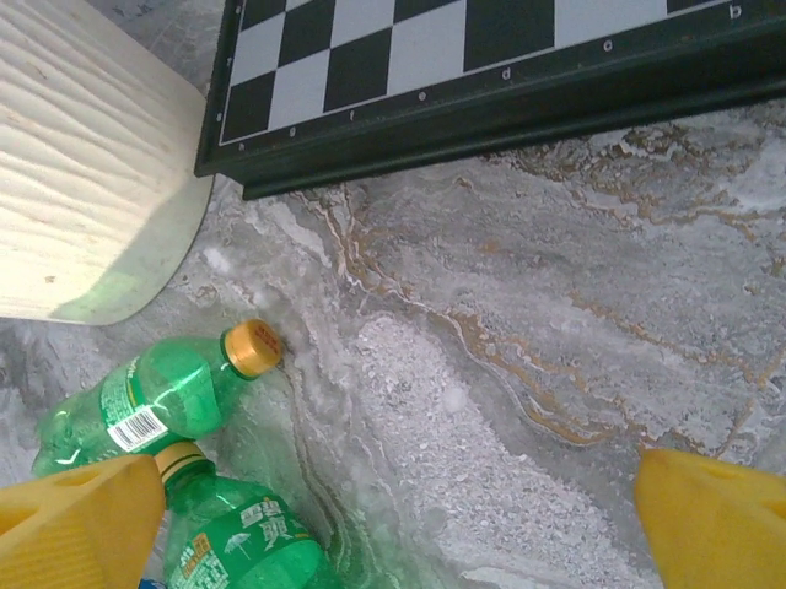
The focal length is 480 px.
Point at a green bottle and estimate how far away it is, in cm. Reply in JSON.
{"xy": [176, 393], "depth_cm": 25.4}
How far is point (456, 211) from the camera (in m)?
0.245
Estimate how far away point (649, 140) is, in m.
0.204
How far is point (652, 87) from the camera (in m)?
0.188
